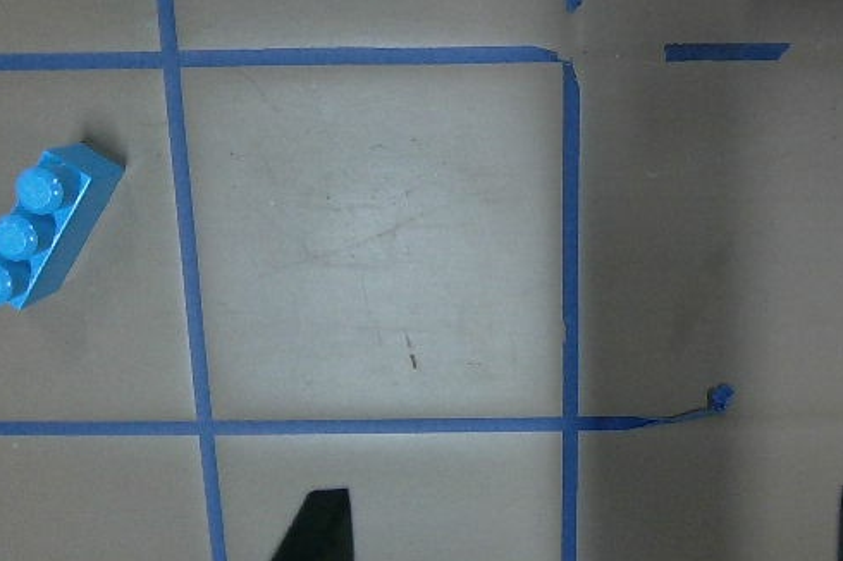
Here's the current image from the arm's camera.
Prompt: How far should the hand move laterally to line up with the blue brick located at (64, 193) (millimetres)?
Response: About 284 mm left, I think.

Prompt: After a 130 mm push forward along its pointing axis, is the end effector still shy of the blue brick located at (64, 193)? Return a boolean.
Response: True

